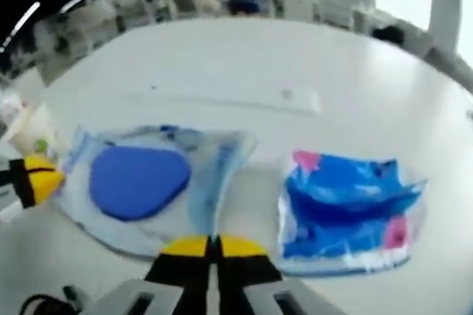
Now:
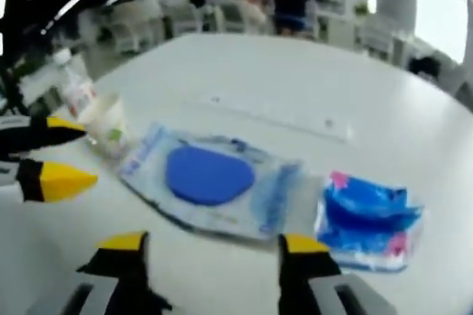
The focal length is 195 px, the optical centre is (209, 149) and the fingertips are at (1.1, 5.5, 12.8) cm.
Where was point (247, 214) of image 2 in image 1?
[186, 223]
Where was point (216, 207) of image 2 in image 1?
[149, 220]
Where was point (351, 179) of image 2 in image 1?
[323, 158]
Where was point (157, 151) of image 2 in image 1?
[82, 160]
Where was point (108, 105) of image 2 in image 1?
[31, 115]
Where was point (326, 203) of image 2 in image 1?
[291, 197]
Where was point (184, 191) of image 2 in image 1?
[111, 207]
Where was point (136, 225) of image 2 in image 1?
[67, 255]
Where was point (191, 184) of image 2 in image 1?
[117, 196]
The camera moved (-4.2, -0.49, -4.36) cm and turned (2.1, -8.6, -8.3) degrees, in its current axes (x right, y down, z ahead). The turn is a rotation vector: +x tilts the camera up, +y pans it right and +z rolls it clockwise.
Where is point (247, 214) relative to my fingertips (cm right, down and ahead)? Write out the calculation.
Same point in image 1: (186, 223)
Lens distortion: too large to triangulate
Depth by eye ~ 17.4 cm
Right of the camera ~ 3.6 cm
Down from the camera ~ 6.2 cm
Offset = (right, down, depth) - fingertips = (3.6, 6.2, 17.4) - (1.1, 5.5, 12.8) = (2.5, 0.7, 4.6) cm
Between the fingers? no
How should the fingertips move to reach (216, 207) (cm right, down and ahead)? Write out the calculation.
Same point in image 1: (149, 220)
Lens distortion: too large to triangulate
Depth by eye ~ 18.9 cm
Right of the camera ~ 0.7 cm
Down from the camera ~ 5.8 cm
Offset = (right, down, depth) - fingertips = (0.7, 5.8, 18.9) - (1.1, 5.5, 12.8) = (-0.4, 0.3, 6.1) cm
Between the fingers? no
